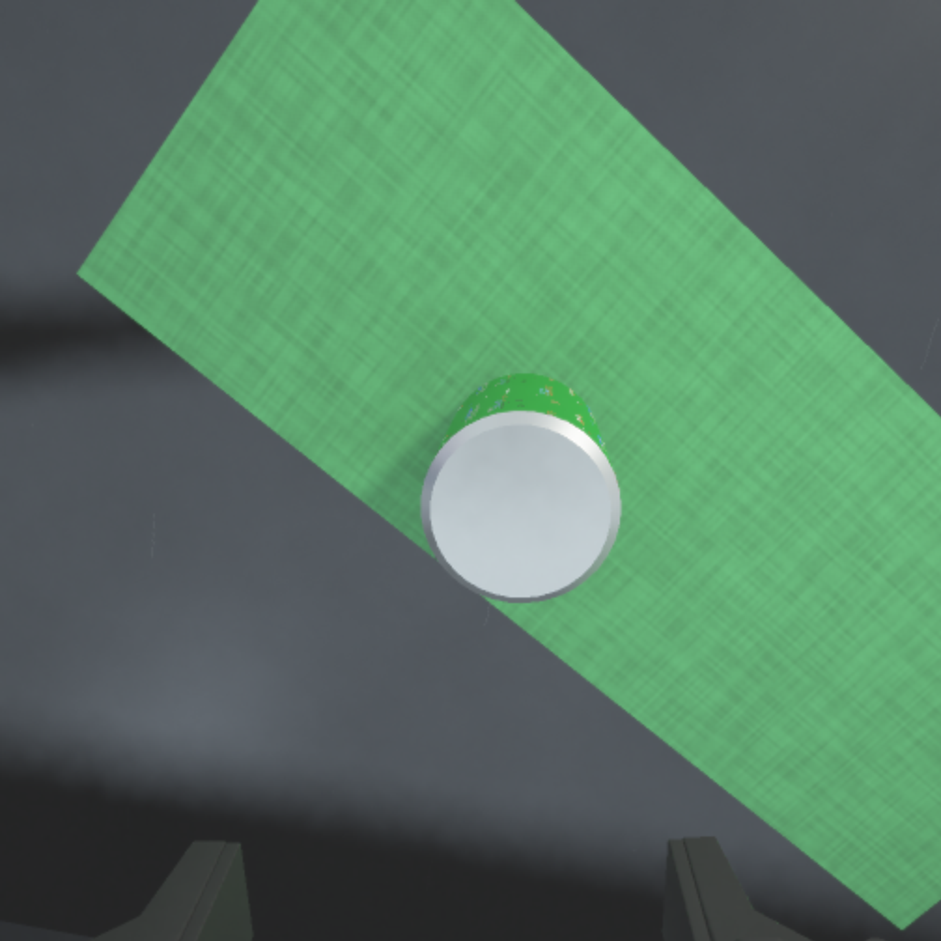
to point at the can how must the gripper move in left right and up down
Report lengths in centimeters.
Right 1.2 centimeters; up 1.0 centimeters.
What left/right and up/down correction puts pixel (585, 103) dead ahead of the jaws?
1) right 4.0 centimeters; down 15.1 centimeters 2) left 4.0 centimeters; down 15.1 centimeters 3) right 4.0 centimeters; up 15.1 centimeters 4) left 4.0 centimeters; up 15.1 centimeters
3
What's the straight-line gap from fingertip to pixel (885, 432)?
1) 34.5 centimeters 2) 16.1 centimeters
1
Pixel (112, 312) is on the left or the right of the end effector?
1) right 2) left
2
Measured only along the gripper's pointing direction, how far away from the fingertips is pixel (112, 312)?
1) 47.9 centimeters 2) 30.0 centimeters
2
